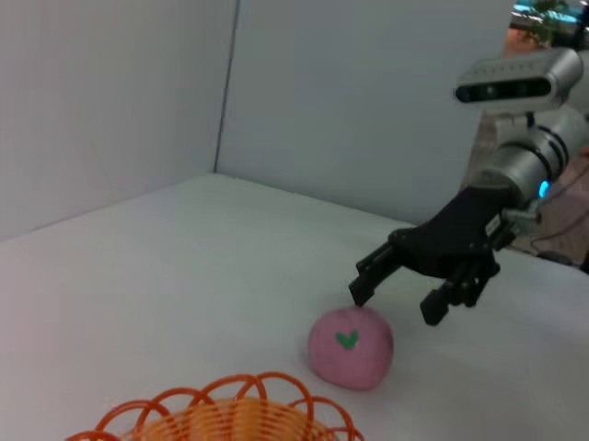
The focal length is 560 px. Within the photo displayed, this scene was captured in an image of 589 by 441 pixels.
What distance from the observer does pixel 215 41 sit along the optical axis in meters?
0.762

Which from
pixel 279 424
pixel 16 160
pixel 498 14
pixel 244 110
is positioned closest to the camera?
pixel 279 424

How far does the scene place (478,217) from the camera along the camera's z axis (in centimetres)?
41.1

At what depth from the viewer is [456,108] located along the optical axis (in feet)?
2.430

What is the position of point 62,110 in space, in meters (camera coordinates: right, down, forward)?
(-0.219, -0.109, 0.548)

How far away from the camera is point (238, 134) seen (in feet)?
2.758

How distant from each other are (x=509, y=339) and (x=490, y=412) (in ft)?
0.404

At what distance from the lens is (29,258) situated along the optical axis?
0.512 meters

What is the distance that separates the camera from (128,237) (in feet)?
1.934

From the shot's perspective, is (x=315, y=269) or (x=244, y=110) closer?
(x=315, y=269)

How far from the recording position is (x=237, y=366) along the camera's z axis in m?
0.403

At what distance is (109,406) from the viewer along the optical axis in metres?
0.345

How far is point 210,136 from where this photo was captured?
0.819 meters

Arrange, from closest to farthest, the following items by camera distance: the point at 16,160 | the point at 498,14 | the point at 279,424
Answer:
1. the point at 279,424
2. the point at 16,160
3. the point at 498,14

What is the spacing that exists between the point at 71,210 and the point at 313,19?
0.404 metres

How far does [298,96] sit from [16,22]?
1.329ft

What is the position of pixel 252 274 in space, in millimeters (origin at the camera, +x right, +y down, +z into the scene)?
(-35, 50, 551)

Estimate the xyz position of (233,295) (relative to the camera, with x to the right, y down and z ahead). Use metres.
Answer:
(-0.049, 0.065, 0.503)

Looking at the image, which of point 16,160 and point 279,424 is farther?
point 16,160

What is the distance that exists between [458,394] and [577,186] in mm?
3305

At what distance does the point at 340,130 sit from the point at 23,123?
424mm

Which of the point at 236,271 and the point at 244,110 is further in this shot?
the point at 244,110

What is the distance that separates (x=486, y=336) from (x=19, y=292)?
39.7 cm
